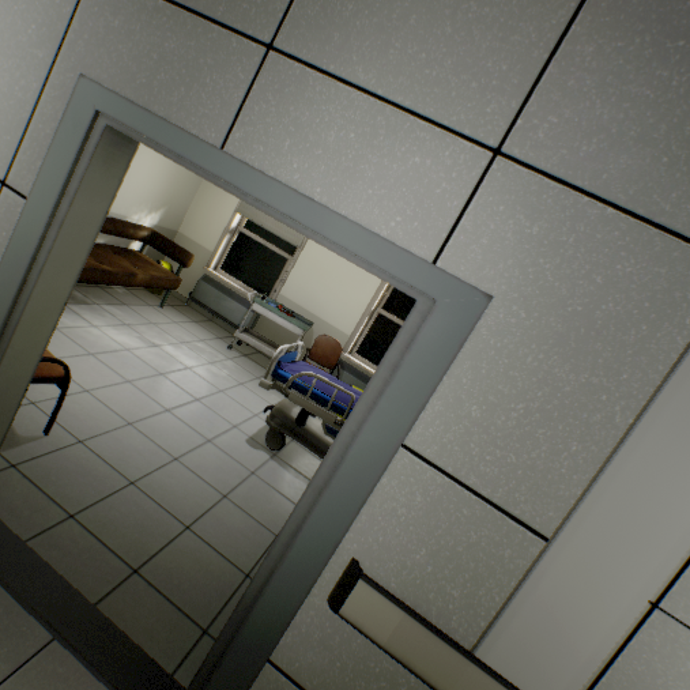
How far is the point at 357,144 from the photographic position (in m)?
1.50

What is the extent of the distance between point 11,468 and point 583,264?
315cm

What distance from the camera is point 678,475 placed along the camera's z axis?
134 cm

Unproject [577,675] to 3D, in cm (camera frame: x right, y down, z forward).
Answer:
(72, 102, 145)

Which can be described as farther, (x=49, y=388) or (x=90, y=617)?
(x=49, y=388)

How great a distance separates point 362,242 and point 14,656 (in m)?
2.18

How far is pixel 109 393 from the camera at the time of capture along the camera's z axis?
12.5 ft

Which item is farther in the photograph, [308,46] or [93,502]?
[93,502]

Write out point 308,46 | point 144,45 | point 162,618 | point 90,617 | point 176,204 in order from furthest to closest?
1. point 176,204
2. point 162,618
3. point 90,617
4. point 144,45
5. point 308,46

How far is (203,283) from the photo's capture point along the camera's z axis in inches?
277

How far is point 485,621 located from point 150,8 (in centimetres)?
259

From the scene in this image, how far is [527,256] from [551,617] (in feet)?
3.74

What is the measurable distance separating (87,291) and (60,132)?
14.4ft

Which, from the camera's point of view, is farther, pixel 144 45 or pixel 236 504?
pixel 236 504

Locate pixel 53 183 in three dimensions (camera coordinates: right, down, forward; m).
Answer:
(-1.24, -0.69, 1.76)

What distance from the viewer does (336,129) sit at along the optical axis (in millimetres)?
1508

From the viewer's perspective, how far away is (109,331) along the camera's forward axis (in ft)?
16.0

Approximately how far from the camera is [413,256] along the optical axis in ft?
4.77

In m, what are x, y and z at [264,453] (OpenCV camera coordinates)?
(-0.79, 1.05, 4.31)

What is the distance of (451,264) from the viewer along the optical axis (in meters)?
1.46

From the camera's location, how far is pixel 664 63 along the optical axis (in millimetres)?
1274

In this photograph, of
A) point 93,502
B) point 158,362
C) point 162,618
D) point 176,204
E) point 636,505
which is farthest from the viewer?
point 176,204

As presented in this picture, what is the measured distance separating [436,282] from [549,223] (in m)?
0.39
